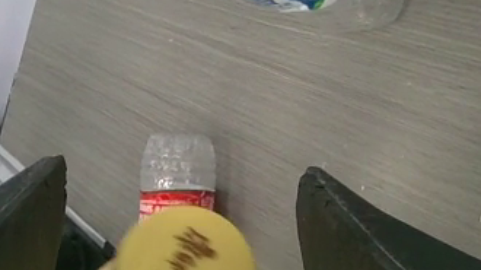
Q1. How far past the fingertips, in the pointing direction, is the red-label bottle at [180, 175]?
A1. 0.172 meters.

